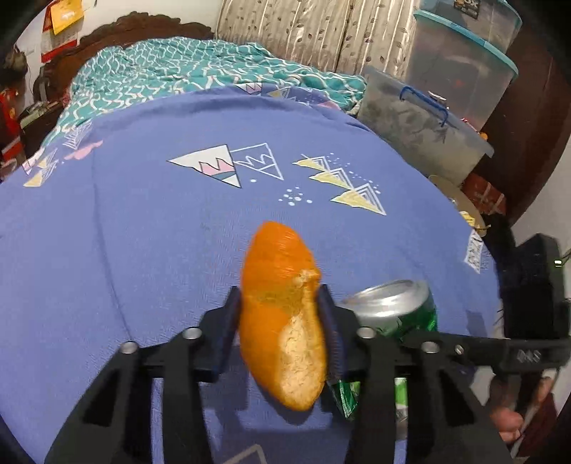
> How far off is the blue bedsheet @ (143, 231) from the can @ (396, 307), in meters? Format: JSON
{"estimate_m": 0.211}
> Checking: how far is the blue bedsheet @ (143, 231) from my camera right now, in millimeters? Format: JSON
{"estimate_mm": 172}
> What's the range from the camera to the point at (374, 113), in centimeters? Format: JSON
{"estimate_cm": 56.7}
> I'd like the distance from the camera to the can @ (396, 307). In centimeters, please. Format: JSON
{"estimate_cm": 11.8}
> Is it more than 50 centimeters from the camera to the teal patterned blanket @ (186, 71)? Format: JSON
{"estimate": true}
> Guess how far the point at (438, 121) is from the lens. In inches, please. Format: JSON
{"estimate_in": 16.5}
